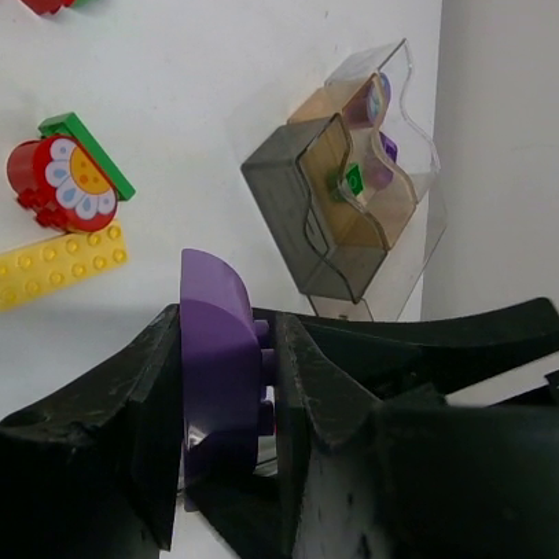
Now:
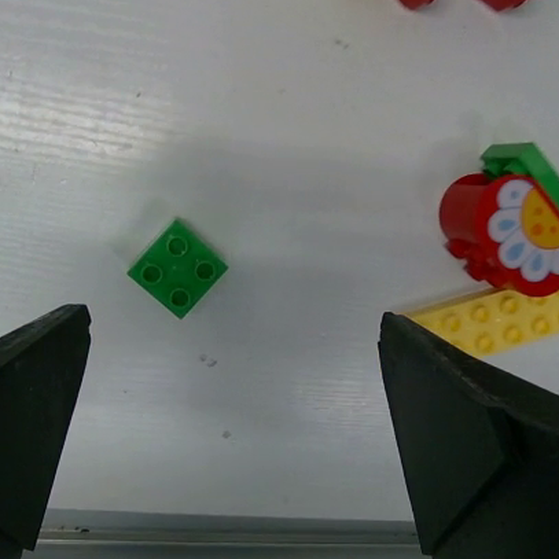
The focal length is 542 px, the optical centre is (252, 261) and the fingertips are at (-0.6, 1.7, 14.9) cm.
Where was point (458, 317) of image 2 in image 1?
[31, 258]
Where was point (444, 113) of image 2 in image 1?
[3, 87]
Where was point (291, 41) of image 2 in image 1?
out of view
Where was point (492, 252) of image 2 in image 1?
[51, 194]
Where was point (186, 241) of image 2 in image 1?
out of view
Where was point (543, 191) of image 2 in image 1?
[85, 149]
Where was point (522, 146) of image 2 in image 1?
[67, 115]
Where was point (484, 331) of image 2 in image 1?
[55, 269]
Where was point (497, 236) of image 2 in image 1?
[54, 182]
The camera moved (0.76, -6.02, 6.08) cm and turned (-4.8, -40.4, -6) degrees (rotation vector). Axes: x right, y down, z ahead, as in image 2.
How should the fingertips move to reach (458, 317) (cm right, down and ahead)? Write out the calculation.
In image 1: (31, 258)
Lens distortion: small
Without the rotation = (31, 258) rotated by (4.8, 40.4, 6) degrees = (434, 209)
Disparity in y = 209 - 317 = -108 px
Pixels from centre = 209 - 261 = -52 px
Depth = (focal length * move down - pixels from centre * move ahead) / disparity = (542 * (-6.02) - (-52) * 6.08) / (-108) = (-3262.84 - (-316.16)) / (-108) = -2946.68 / (-108) = 27.3 cm
Right of the camera = (x - centre x) * depth / focal length = (458 - 252) * 27.3 / 542 = 10.4 cm
Down from the camera = (y - centre y) * depth / focal length = (317 - 261) * 27.3 / 542 = 2.8 cm
Offset = (right, down, depth) - fingertips = (10.4, 2.8, 27.3) - (-0.6, 1.7, 14.9) = (11.0, 1.1, 12.4) cm
Between the fingers? no
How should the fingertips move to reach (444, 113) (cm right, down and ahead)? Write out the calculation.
In image 1: (3, 87)
Lens distortion: small
Without the rotation = (3, 87) rotated by (4.8, 40.4, 6) degrees = (425, 39)
Disparity in y = 39 - 113 = -74 px
Pixels from centre = 39 - 261 = -222 px
Depth = (focal length * move down - pixels from centre * move ahead) / disparity = (542 * (-6.02) - (-222) * 6.08) / (-74) = (-3262.84 - (-1349.76)) / (-74) = -1913.08 / (-74) = 25.9 cm
Right of the camera = (x - centre x) * depth / focal length = (444 - 252) * 25.9 / 542 = 9.2 cm
Down from the camera = (y - centre y) * depth / focal length = (113 - 261) * 25.9 / 542 = -7.1 cm
Offset = (right, down, depth) - fingertips = (9.2, -7.1, 25.9) - (-0.6, 1.7, 14.9) = (9.8, -8.8, 11.0) cm
Between the fingers? no
